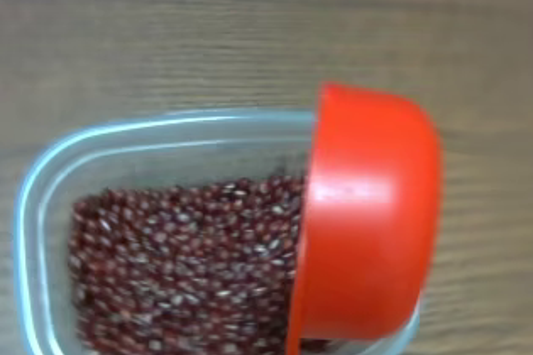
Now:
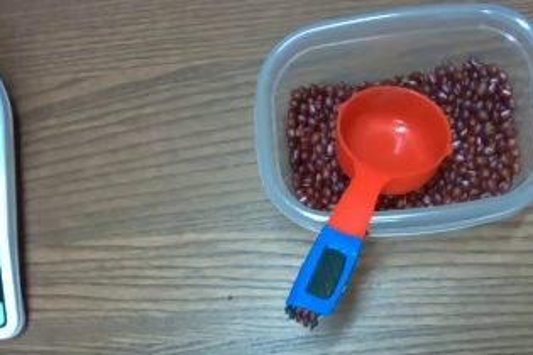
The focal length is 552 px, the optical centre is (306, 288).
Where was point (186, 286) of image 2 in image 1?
out of view
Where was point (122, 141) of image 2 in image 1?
out of view
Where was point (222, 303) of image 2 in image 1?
out of view
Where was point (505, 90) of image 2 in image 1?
hidden
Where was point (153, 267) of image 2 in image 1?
out of view
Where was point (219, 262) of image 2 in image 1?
out of view
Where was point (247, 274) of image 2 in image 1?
out of view
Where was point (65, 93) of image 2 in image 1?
out of view
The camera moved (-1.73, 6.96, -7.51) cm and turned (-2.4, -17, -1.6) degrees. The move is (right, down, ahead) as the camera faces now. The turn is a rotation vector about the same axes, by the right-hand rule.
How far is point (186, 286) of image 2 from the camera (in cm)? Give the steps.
In image 1: out of view, so can't triangulate
Estimated depth ≈ 36.9 cm
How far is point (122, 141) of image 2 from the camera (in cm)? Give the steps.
In image 1: out of view, so can't triangulate
Estimated depth ≈ 38.3 cm
